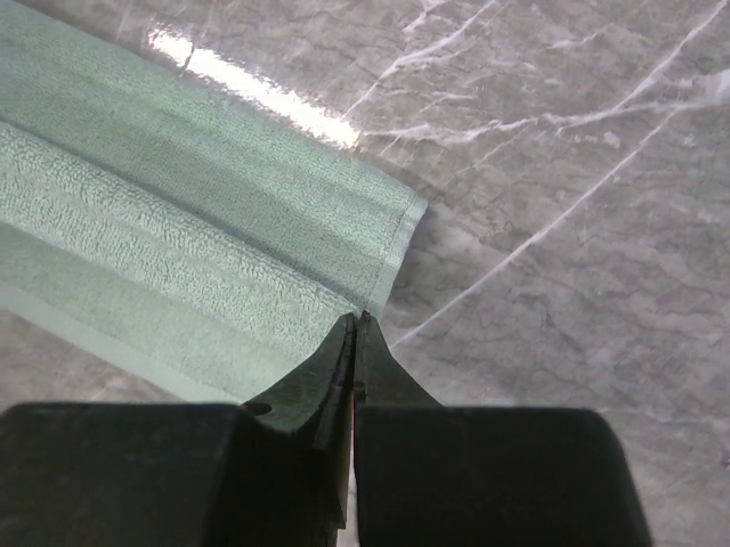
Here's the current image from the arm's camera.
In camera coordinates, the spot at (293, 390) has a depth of 8 cm.
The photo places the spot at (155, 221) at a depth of 18 cm.
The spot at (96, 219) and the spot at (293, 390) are 15 cm apart.
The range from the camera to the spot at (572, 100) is 21 cm.
